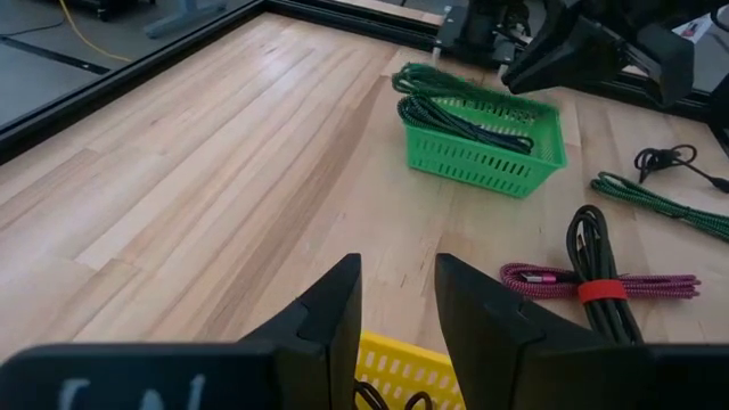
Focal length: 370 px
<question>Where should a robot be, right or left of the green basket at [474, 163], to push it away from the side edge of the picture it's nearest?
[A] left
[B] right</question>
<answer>B</answer>
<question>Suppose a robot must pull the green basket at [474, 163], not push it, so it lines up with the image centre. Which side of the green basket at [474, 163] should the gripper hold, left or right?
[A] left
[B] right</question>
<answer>A</answer>
